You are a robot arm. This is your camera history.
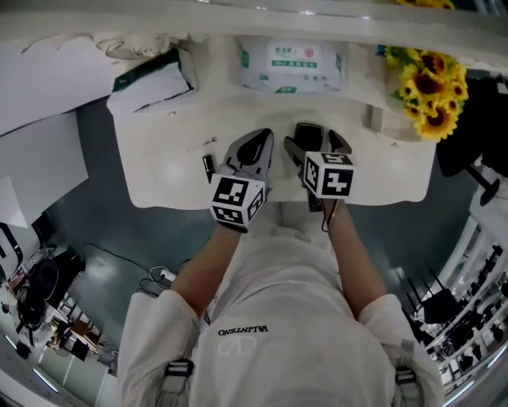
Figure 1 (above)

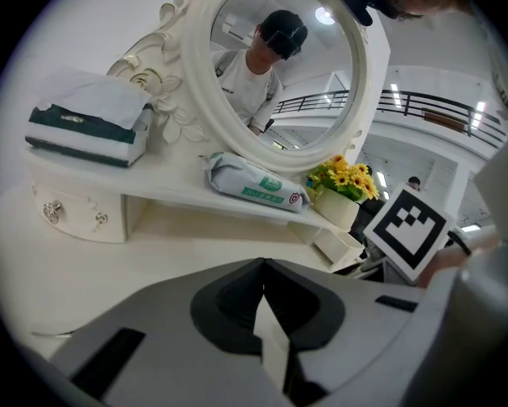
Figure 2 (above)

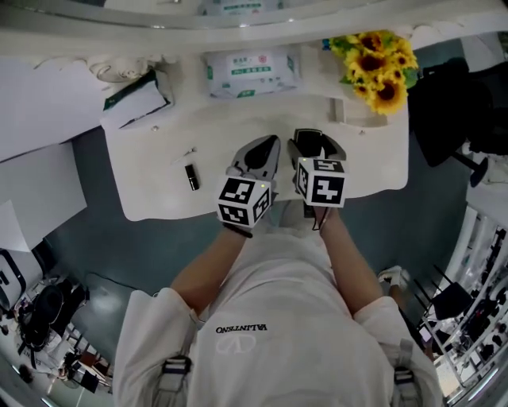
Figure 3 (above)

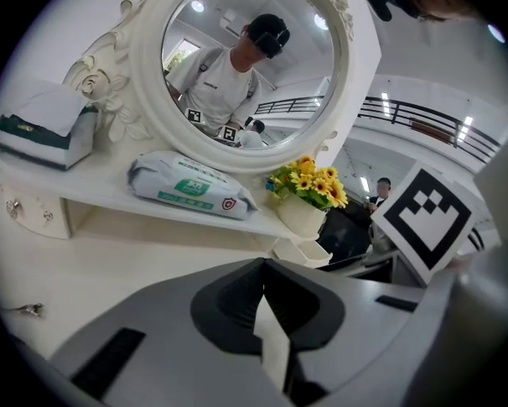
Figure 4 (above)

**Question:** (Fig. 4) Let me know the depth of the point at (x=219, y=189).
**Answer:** 16.2 cm

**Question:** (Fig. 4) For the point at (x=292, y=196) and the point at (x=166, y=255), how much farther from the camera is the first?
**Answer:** 14.3 cm

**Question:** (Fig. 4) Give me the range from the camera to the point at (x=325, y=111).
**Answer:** 29.6 cm

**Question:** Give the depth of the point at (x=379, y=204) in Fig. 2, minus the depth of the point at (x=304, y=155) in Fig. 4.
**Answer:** 62.9 cm

